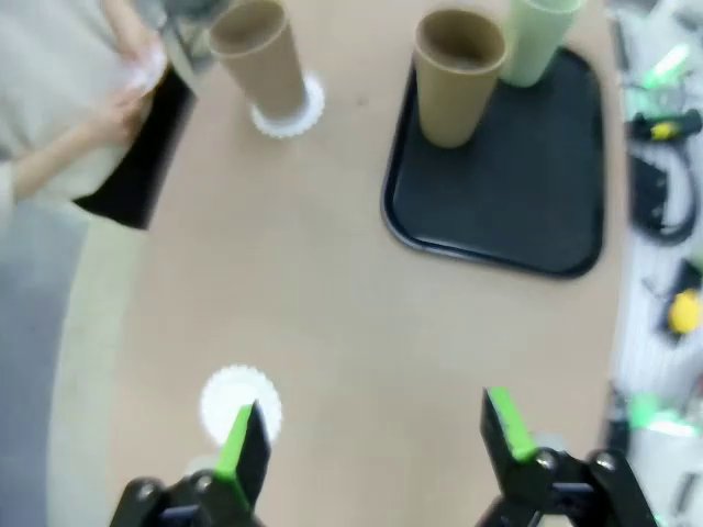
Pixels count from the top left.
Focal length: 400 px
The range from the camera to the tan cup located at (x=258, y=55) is 33.9 cm.
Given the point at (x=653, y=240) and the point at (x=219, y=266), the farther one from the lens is the point at (x=653, y=240).
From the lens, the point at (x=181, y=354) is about 44.5 cm away.
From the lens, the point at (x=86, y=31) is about 41.7 cm away.
